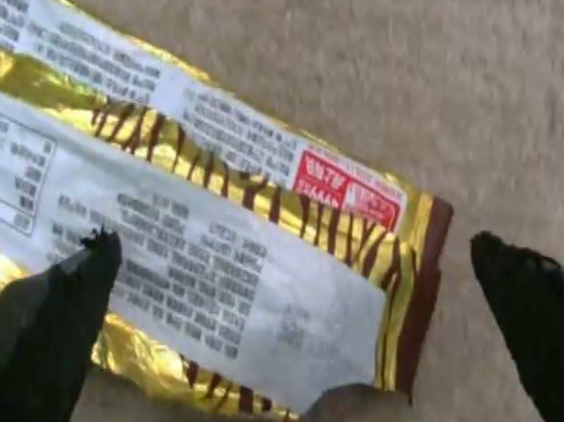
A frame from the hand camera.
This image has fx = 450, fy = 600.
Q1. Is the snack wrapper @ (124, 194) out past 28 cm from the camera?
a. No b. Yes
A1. a

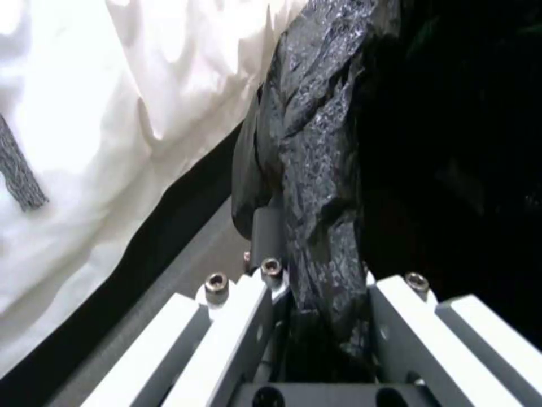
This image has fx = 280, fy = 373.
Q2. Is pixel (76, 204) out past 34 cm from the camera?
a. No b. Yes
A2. a

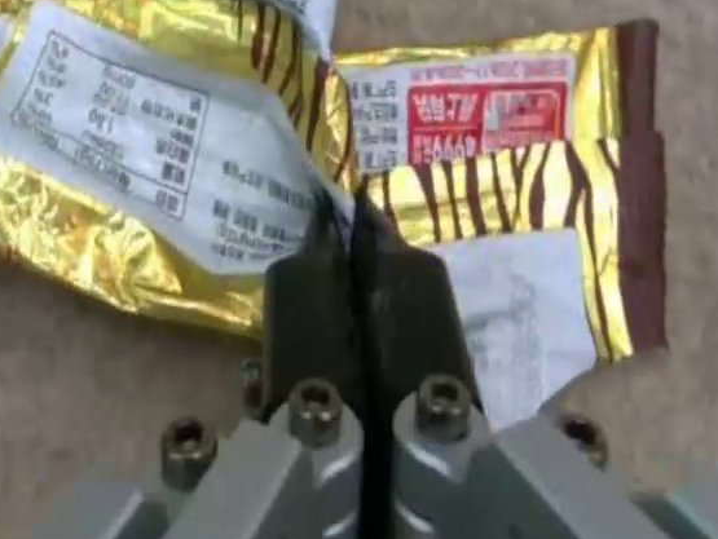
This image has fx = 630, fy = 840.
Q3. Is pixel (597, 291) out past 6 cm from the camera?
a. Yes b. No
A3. a

